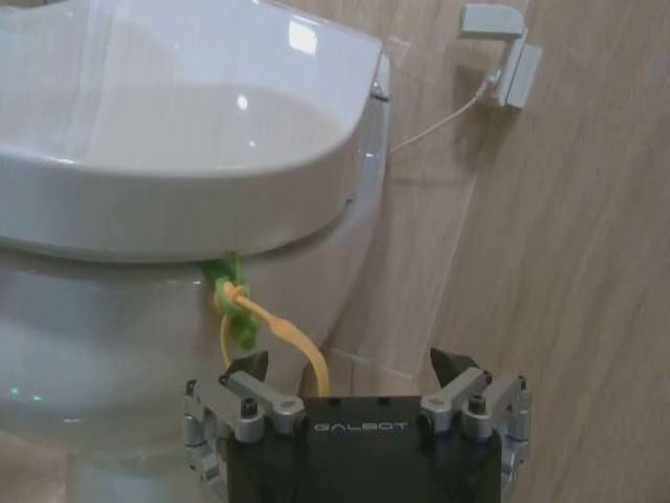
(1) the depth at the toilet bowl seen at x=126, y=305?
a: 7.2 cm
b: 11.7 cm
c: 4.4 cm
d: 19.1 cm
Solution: d
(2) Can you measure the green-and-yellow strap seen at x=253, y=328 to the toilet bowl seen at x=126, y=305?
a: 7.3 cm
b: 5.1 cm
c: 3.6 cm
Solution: a
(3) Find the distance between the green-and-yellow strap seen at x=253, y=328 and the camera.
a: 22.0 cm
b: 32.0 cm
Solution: a
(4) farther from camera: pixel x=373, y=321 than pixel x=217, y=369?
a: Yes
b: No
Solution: a
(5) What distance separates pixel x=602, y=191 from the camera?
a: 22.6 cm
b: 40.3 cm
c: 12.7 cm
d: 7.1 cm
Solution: b
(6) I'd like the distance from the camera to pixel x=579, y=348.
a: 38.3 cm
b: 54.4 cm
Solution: a
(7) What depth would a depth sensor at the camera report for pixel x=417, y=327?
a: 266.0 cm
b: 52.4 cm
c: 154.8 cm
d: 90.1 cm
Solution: d
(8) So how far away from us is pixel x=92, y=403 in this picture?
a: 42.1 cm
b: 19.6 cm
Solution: b
